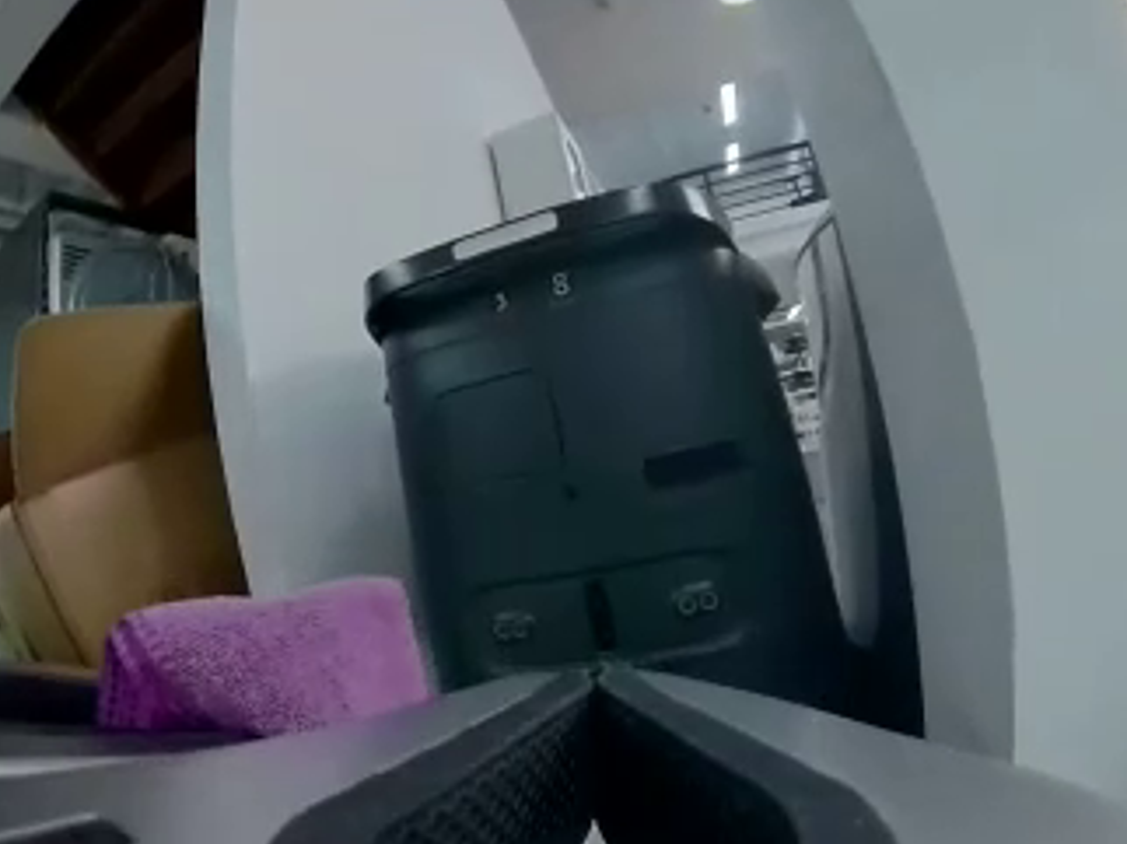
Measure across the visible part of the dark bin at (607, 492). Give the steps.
Actual span ≈ 49.9 cm
Edge pixels: (412, 516), (792, 437)
Apparent span = sqrt((792 - 412)^2 + (516 - 437)^2) = 388 px
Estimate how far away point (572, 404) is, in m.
0.615
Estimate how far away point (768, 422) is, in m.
0.609
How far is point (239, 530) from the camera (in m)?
0.679
